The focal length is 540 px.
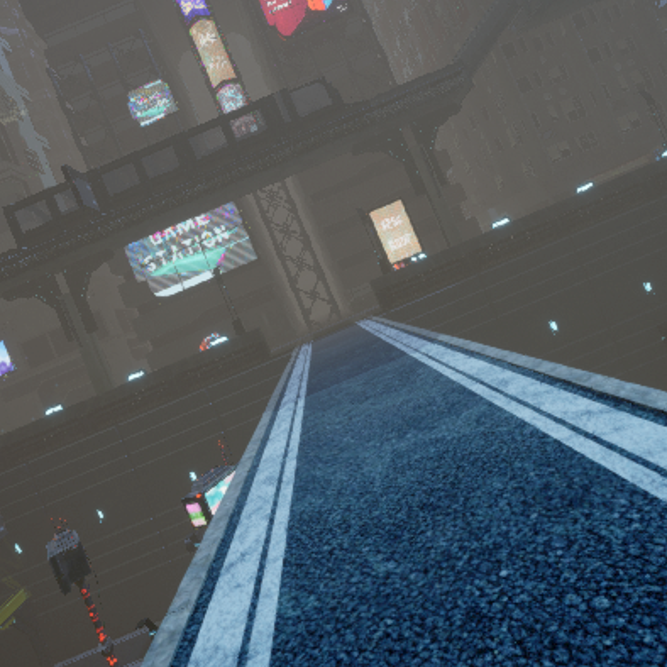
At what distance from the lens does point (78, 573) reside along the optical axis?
810 inches

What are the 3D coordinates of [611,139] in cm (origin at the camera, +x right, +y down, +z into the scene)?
(2226, -1568, 4340)

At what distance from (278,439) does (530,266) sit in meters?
27.3

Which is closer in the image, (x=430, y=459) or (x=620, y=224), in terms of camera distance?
(x=430, y=459)

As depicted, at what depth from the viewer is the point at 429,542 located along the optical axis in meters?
4.40

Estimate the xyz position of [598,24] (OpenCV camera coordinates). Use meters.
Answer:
(21.03, -24.68, 42.23)

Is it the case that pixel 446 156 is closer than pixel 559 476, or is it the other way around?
pixel 559 476

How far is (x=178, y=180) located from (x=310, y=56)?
16.9 meters

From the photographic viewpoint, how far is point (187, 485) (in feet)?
111

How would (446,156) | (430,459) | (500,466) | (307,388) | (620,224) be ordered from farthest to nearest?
1. (446,156)
2. (620,224)
3. (307,388)
4. (430,459)
5. (500,466)

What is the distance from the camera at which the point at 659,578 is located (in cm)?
309

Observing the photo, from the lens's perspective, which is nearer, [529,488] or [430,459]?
[529,488]

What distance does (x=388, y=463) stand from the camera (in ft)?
21.4

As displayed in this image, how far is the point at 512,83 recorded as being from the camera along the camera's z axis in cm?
4229

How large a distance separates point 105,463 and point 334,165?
2757 cm

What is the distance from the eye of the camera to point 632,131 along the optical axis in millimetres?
42825

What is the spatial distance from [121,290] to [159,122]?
45.2 feet

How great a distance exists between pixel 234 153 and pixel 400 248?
16398mm

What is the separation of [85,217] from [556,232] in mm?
29358

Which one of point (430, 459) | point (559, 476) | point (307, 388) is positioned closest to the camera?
point (559, 476)

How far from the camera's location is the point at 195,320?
4489 centimetres

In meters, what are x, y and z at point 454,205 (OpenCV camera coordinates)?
(10.01, -10.78, 44.88)

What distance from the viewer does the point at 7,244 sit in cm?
4708
